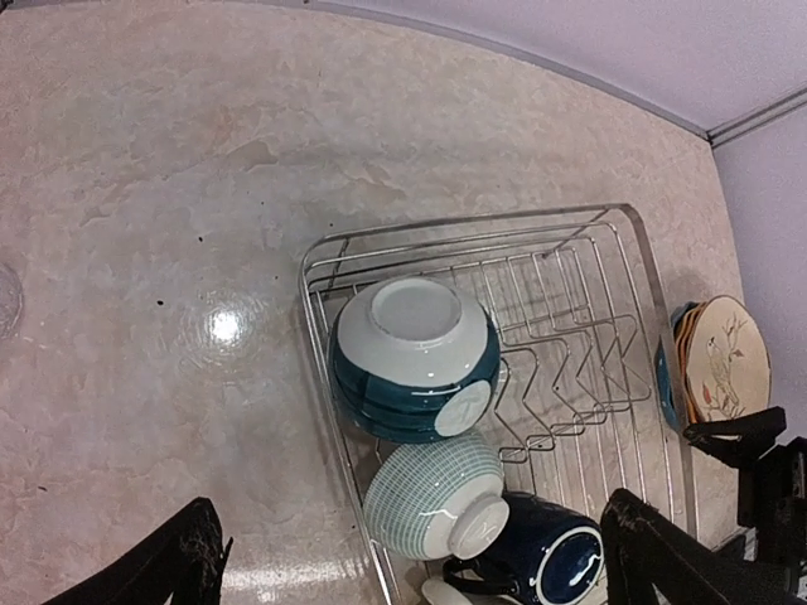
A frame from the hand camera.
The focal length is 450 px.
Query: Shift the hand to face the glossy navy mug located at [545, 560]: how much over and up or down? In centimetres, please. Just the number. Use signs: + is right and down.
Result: (9.8, 19.3)
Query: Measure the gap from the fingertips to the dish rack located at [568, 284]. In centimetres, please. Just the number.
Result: 40.8
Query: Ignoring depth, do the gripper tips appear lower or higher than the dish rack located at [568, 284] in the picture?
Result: lower
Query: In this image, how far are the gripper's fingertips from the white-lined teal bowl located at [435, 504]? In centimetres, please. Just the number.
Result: 17.2
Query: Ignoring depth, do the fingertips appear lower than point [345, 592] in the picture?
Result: no
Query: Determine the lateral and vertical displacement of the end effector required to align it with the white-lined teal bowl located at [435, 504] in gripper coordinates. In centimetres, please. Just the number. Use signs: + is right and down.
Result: (1.8, 13.2)
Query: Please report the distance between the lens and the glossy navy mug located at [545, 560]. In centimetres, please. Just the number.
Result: 26.8
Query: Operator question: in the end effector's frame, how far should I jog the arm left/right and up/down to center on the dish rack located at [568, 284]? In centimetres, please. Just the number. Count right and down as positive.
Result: (17.6, 9.5)
